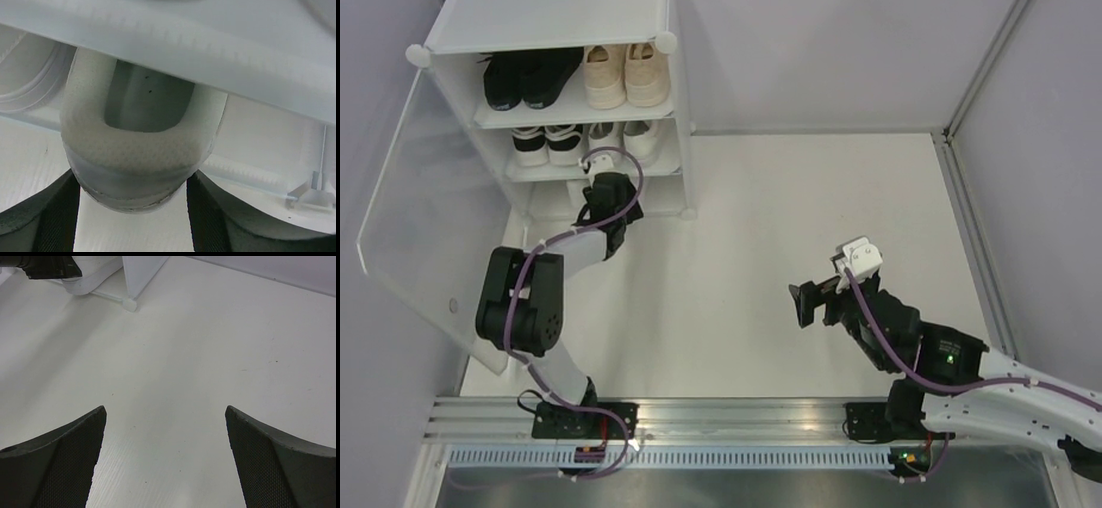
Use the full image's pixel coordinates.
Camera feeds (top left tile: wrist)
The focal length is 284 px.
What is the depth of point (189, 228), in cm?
21.7
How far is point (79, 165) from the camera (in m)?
0.101
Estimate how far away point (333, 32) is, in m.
0.070
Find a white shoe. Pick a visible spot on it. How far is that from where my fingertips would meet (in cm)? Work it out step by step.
Where the fingertips would meet: at (132, 172), depth ≈ 14.9 cm
White shoe: at (131, 147), depth ≈ 9.5 cm
Ahead = object depth - fingertip depth = 9.5 - 14.9 = -5.4 cm
Right of the fingertips ≈ 0.0 cm
Down from the fingertips ≈ -1.5 cm
Straight-line distance = √(ahead² + right² + down²) = √((-5.4)² + 0.0² + (-1.5)²) = 5.6 cm
